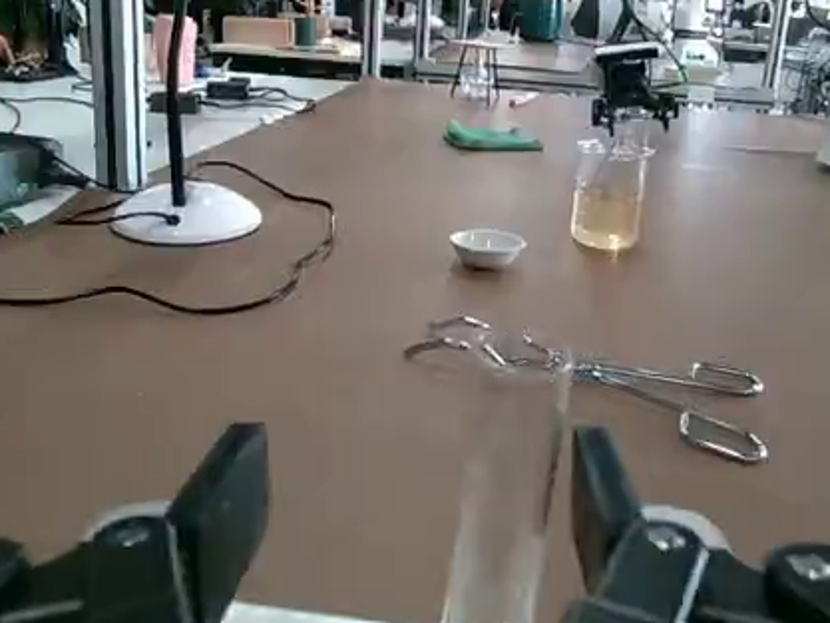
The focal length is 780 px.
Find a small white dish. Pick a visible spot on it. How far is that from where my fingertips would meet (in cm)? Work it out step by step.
Where the fingertips would meet: pixel (422, 452), depth ~ 15.6 cm
Small white dish: pixel (484, 249), depth ~ 67.4 cm
Forward = object depth - fingertip depth = 67.4 - 15.6 = 51.8 cm
Right of the fingertips ~ 2.7 cm
Down from the fingertips ~ -0.9 cm
Distance = sqrt(forward**2 + right**2 + down**2) = sqrt(51.8**2 + 2.7**2 + (-0.9)**2) = 51.9 cm
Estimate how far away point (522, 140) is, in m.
1.268
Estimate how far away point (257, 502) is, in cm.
14.0
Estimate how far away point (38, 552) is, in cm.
32.1
